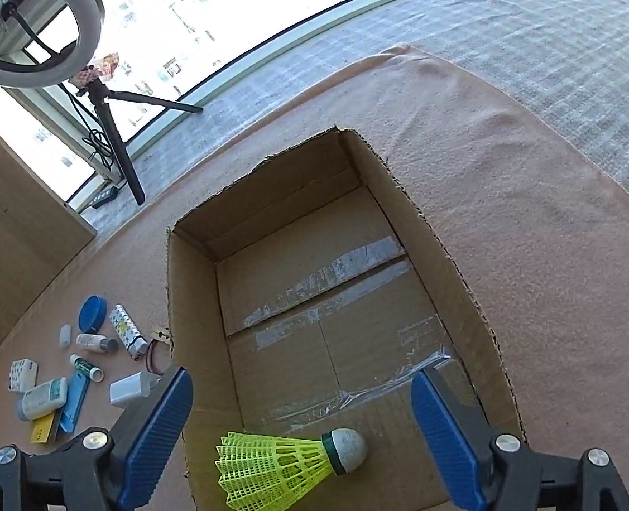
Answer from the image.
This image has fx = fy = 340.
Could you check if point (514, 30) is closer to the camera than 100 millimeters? No
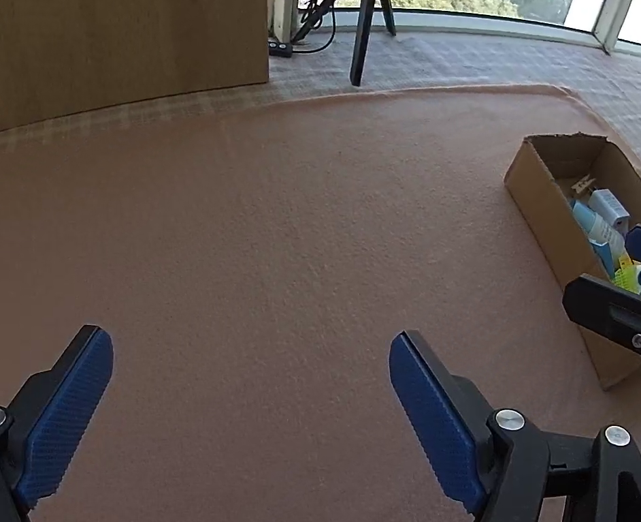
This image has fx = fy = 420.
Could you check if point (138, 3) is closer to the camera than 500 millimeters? Yes
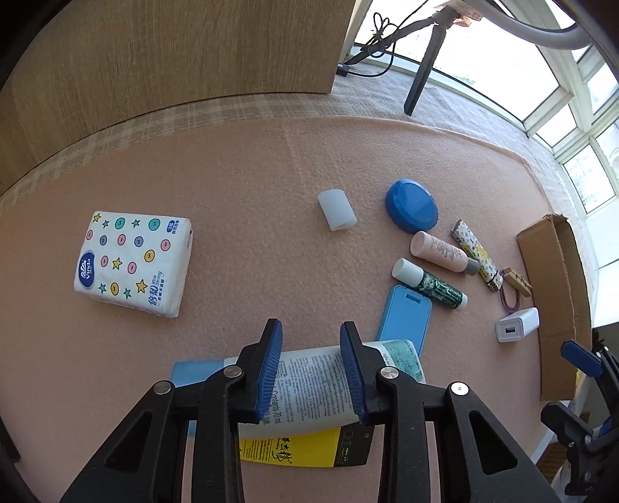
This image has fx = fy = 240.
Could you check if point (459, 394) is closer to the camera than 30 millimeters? No
